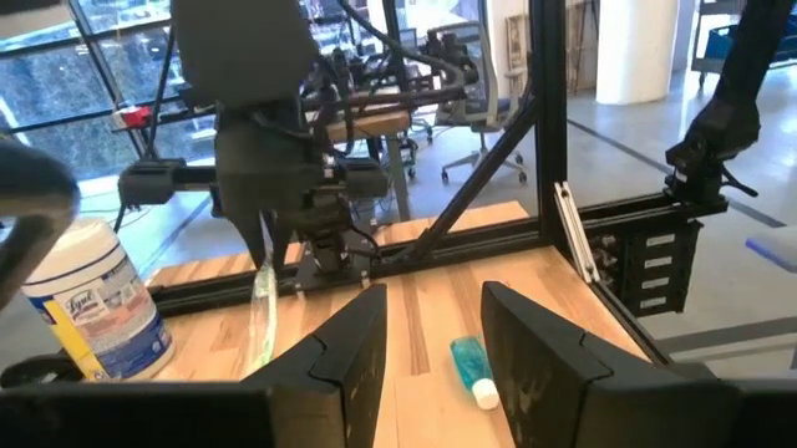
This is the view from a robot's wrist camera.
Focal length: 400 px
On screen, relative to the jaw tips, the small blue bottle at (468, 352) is lower.
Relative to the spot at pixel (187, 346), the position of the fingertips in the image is higher.
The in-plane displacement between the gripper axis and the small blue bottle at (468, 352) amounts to 6.5 cm right and 23.0 cm down.
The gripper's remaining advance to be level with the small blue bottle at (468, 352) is 28.0 cm.
